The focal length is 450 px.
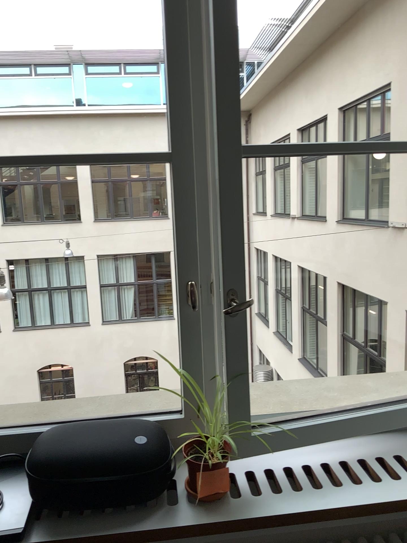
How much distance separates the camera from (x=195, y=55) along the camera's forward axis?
3.67 ft

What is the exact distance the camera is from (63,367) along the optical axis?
95.7 inches

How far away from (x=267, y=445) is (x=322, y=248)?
82.1 inches

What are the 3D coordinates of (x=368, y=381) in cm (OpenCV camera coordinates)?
(61, 42, 164)

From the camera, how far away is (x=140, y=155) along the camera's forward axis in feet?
3.85

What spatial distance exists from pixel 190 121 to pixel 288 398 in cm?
93

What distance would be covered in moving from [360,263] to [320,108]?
4.16 feet

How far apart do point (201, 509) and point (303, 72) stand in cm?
296

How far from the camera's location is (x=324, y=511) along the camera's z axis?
102cm

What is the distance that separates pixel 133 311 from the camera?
266 centimetres

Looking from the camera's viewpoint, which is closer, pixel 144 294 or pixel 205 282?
pixel 205 282

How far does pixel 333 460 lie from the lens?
119cm

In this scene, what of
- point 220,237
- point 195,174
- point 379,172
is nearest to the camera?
point 220,237

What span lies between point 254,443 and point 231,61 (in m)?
0.92

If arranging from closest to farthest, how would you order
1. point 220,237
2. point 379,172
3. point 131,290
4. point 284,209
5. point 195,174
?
point 220,237 < point 195,174 < point 379,172 < point 131,290 < point 284,209

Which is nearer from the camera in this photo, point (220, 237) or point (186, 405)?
point (220, 237)

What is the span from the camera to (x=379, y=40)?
7.02 ft

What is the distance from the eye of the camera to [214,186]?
3.68ft

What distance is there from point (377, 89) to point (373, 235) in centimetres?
68

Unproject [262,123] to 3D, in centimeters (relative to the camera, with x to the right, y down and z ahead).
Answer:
(48, -115, 362)

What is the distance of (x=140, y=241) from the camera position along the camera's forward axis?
2359 millimetres

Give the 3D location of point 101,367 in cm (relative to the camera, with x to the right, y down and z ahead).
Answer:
(-58, 58, 259)

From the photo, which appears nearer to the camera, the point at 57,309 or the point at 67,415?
the point at 67,415
